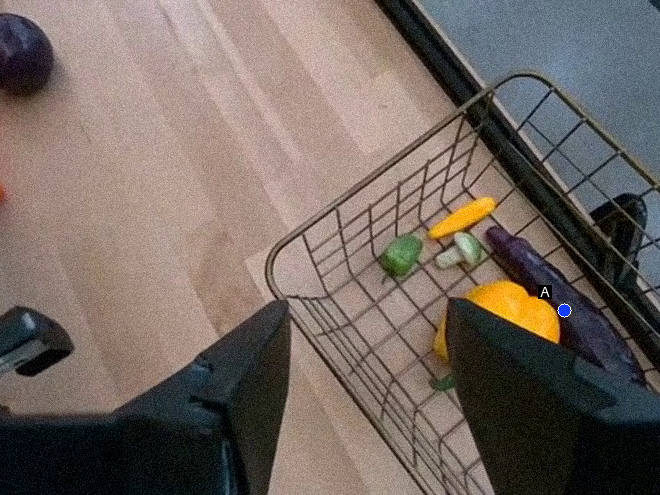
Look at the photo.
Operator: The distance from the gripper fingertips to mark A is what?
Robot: Roughly 28 centimeters
